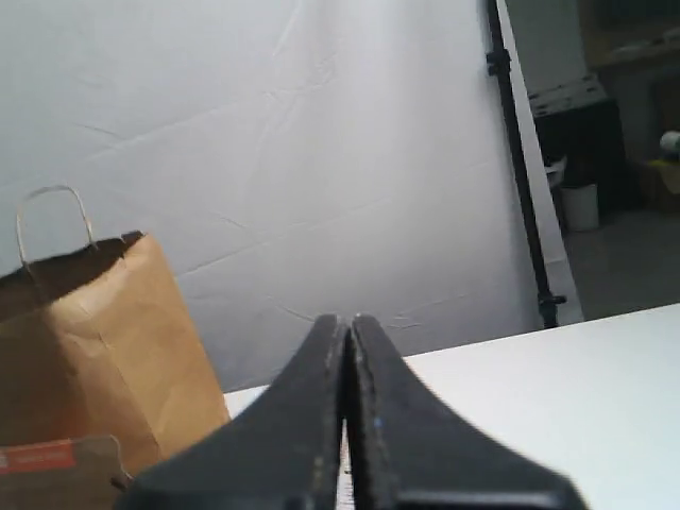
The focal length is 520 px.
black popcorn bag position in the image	No black popcorn bag visible.
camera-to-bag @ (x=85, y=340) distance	389 mm.
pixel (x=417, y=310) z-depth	962 mm.
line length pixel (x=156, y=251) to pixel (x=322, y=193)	445 mm.
